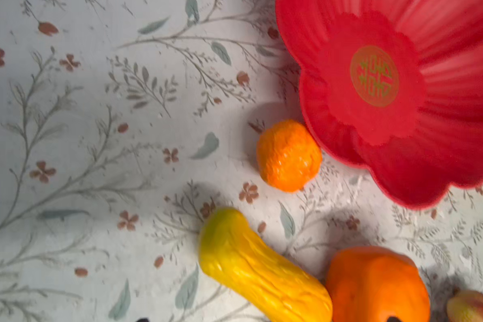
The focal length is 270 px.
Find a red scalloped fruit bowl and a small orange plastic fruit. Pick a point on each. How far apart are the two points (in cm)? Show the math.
Red scalloped fruit bowl: at (386, 10), depth ~ 29.2 cm
Small orange plastic fruit: at (288, 151), depth ~ 19.5 cm
Difference across the image ~ 18.6 cm
Depth difference = 29.2 - 19.5 = 9.7 cm
Distance = sqrt(difference across the image**2 + depth difference**2) = sqrt(18.6**2 + 9.7**2) = 21.0 cm
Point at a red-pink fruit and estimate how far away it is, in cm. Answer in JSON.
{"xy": [475, 314], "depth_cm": 23.3}
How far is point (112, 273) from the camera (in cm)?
19.3
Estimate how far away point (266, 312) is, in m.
0.185
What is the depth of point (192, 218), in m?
0.214
